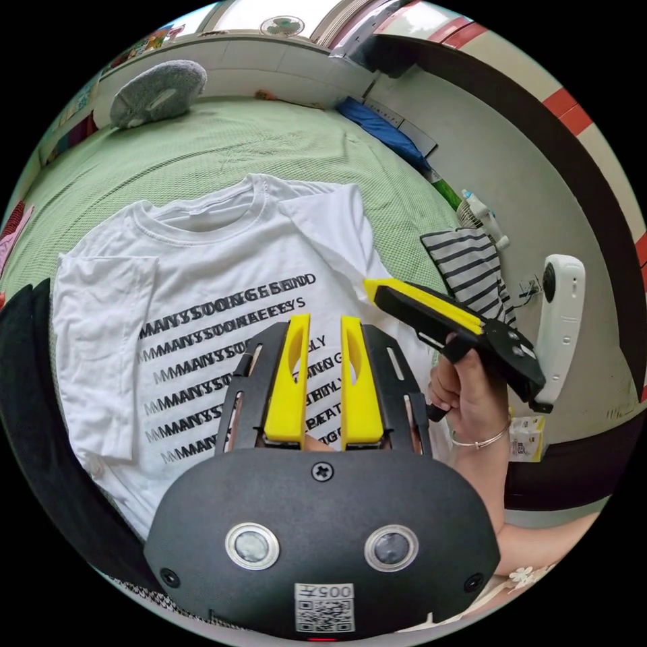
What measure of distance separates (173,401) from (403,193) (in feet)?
3.066

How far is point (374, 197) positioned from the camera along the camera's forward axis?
498 mm

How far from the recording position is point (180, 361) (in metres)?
0.208

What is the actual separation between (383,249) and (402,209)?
0.256m

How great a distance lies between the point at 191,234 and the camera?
0.793 ft

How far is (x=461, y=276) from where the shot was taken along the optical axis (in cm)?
46.5

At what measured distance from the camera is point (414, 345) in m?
0.316

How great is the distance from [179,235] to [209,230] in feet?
0.176

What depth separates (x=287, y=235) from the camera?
320 millimetres

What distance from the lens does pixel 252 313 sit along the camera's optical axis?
0.872ft

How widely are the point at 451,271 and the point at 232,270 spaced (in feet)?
1.817

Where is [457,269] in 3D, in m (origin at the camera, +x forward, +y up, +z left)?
(0.470, 0.173, -0.387)

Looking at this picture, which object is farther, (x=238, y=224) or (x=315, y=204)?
(x=315, y=204)

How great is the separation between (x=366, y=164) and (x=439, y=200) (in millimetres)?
510

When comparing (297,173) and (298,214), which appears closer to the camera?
(298,214)

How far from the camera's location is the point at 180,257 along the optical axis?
227mm

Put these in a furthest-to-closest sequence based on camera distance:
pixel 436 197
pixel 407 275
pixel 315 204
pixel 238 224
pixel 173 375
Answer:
pixel 436 197 > pixel 407 275 > pixel 315 204 > pixel 238 224 > pixel 173 375

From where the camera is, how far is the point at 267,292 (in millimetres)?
281

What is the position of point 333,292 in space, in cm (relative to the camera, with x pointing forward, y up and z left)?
(32.0, 5.9, -1.0)

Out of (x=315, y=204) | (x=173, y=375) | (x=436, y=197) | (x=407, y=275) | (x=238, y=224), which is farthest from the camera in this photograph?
(x=436, y=197)

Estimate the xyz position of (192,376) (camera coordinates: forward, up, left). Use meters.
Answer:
(0.210, -0.065, 0.180)

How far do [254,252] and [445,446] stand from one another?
1.739 ft

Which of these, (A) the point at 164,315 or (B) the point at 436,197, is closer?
(A) the point at 164,315
